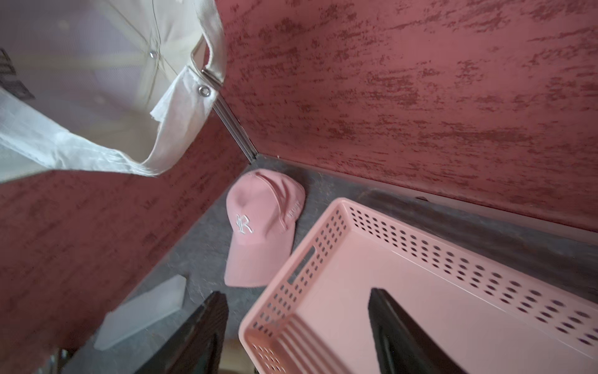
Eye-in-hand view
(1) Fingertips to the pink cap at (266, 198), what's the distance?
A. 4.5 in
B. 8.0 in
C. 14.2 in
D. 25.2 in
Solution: C
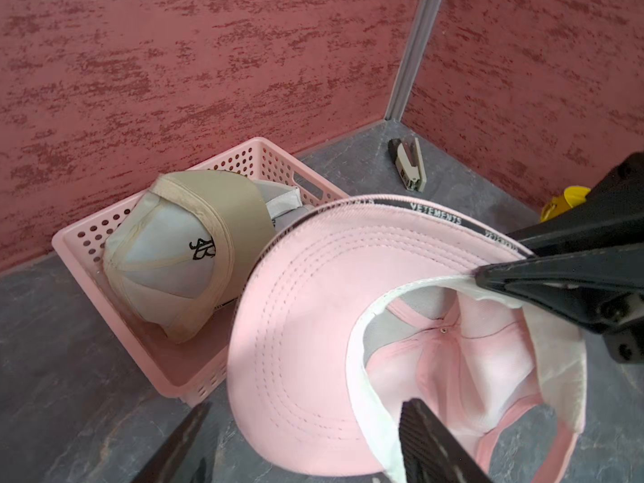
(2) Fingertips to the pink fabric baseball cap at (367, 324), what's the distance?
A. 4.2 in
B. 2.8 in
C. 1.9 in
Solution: A
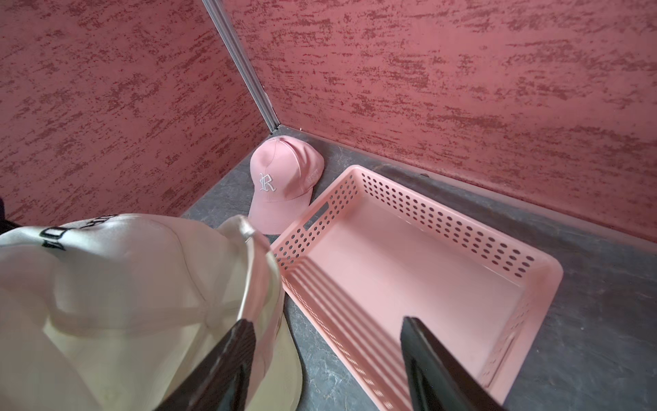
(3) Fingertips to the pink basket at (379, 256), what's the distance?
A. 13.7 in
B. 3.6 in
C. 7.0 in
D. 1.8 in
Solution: A
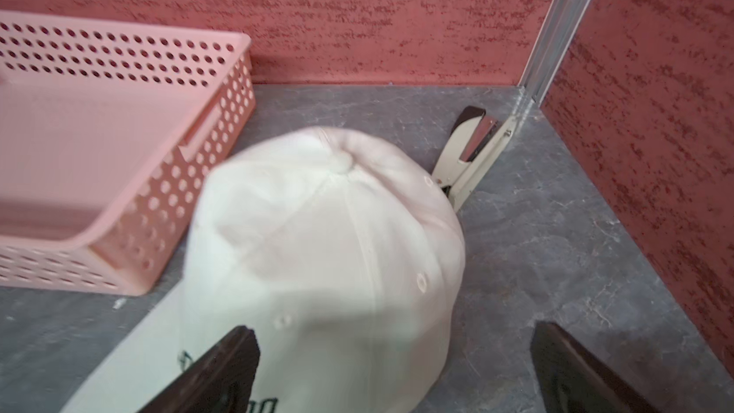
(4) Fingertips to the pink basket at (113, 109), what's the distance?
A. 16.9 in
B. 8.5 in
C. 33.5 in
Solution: A
